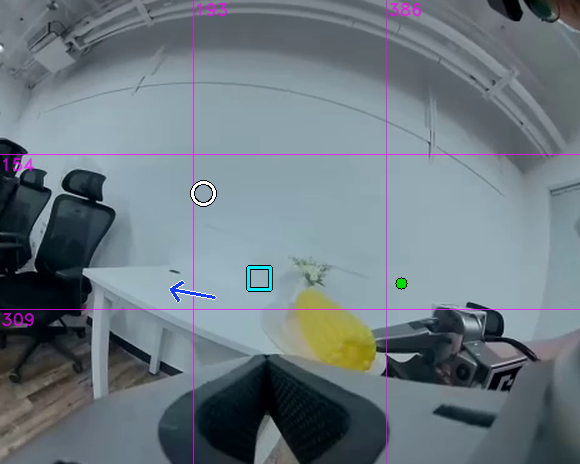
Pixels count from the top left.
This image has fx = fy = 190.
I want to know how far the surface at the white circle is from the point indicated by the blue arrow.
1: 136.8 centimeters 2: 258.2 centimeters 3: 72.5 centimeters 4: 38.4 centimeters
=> 3
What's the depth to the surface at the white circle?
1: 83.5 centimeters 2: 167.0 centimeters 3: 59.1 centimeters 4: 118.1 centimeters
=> 4
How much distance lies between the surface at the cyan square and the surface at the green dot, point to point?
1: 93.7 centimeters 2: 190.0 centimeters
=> 1
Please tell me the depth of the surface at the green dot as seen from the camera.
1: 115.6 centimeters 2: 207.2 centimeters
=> 1
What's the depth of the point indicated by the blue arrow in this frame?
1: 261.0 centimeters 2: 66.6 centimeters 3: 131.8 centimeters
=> 2
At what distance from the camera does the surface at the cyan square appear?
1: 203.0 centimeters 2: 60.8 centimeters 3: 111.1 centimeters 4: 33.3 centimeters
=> 3
